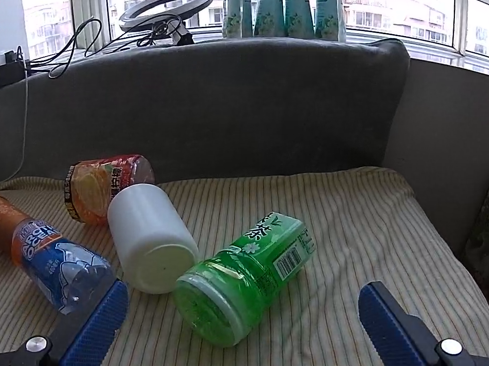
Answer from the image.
For someone facing the lens head-on, which arm, left or right, would have to reach across their body to touch the white jar?
left
Want the white jar closer to the image centre? Push it from which side, right or left?
left
